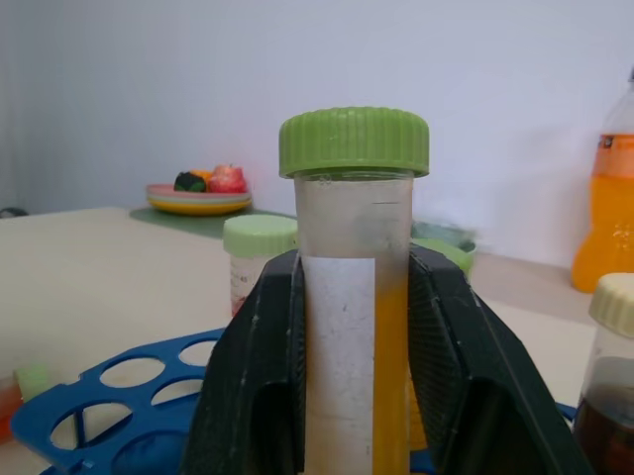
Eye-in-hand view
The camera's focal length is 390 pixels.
Q1. Next, the distance between the yellow tube at pixel (355, 298) and the spot at pixel (163, 419).
A1. Close to 115 mm.

Q2. From this vantage point, how far off is the yellow tube at pixel (355, 298)?
A2. It's 78 mm away.

Q3. Could you estimate how far the spot at pixel (329, 213) is from the camera?
A3. 80 mm.

Q4. Depth estimate for the spot at pixel (348, 255), please.
A4. 79 mm.

